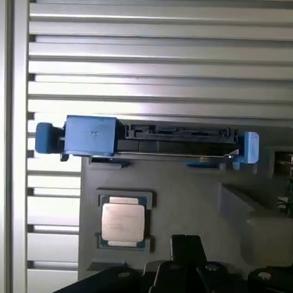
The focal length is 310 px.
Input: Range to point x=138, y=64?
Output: ~0.320 m
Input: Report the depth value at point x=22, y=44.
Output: ~0.327 m
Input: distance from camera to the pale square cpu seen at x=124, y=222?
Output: ~0.300 m
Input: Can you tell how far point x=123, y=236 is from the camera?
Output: ~0.299 m
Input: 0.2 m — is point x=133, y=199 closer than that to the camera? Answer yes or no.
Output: no
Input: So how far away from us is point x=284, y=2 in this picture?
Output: ~0.309 m
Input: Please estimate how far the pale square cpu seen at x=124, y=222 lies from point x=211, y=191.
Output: ~0.093 m
